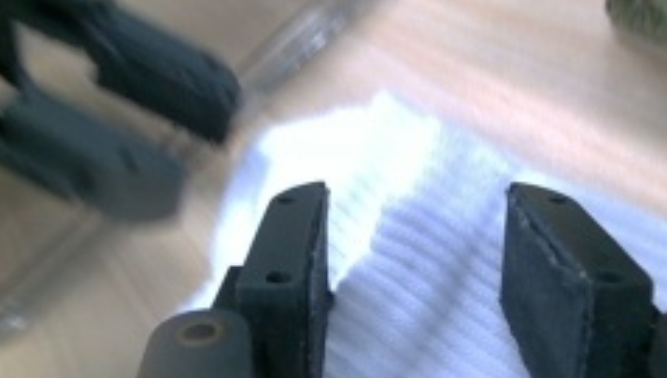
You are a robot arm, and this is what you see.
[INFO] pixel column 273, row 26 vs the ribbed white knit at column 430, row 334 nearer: ribbed white knit at column 430, row 334
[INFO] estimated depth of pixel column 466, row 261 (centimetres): 12.4
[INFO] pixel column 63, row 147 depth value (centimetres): 12.5
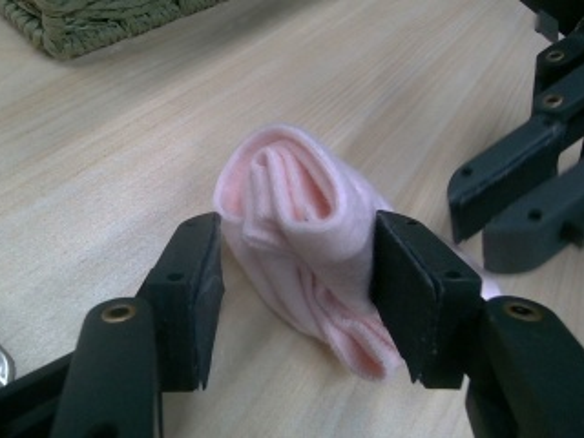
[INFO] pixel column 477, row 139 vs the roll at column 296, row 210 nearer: roll at column 296, row 210
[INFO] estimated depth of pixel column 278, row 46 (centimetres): 18.6
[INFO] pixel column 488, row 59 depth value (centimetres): 28.0
